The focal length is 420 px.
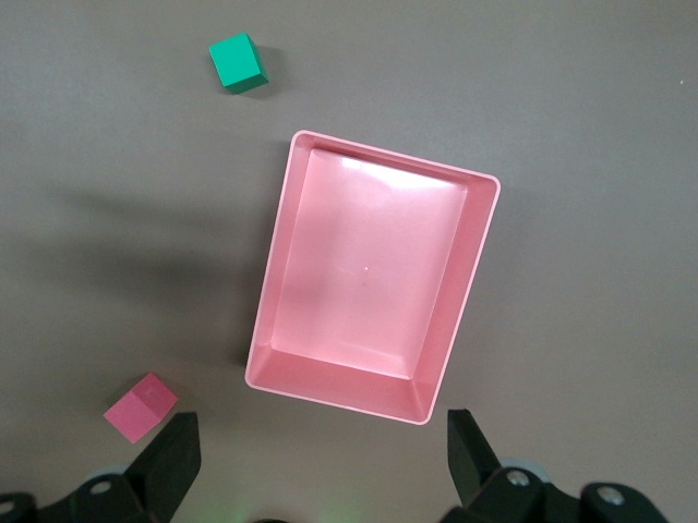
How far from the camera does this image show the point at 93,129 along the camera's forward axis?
563 millimetres

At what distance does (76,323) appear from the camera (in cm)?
62.4

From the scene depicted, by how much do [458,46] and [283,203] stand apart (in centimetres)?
30.2

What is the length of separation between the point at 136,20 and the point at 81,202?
25.3 cm

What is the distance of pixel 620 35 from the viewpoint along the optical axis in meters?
0.525

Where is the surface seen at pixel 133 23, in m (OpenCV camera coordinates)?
(-0.279, -0.307, 0.535)

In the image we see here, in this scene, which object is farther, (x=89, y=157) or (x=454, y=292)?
(x=89, y=157)

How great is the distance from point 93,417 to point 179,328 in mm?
214

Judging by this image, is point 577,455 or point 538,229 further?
point 577,455

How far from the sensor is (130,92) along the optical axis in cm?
55.2

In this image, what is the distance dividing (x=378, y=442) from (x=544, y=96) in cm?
54.9

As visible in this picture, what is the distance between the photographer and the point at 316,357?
0.627 m

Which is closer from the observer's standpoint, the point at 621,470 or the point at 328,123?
the point at 328,123

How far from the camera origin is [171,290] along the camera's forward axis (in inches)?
24.01

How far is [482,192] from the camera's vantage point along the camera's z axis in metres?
0.514

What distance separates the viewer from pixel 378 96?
547 millimetres

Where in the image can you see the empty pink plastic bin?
(371, 289)

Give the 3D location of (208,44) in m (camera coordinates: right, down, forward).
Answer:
(-0.184, -0.282, 0.538)
